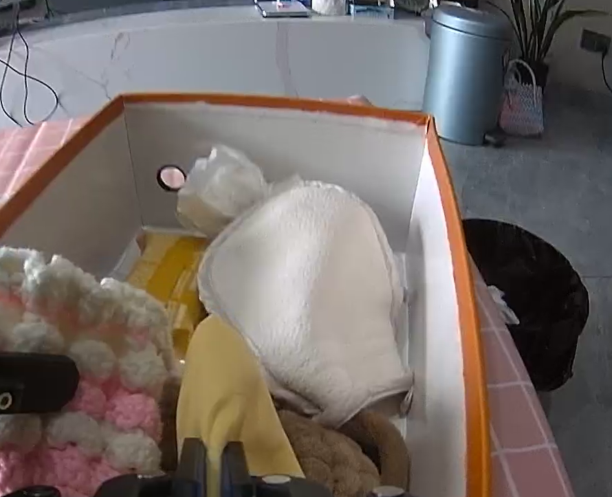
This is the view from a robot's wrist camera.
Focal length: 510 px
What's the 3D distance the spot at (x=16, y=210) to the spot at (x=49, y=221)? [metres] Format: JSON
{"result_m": 0.034}
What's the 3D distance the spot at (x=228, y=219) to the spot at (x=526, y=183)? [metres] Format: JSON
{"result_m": 1.290}
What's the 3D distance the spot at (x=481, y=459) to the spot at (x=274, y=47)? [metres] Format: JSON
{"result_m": 1.561}
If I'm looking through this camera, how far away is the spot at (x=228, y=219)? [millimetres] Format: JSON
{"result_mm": 317}
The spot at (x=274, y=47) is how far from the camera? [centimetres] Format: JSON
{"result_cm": 153.2}
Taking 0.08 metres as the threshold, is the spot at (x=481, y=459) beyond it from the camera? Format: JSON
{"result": true}
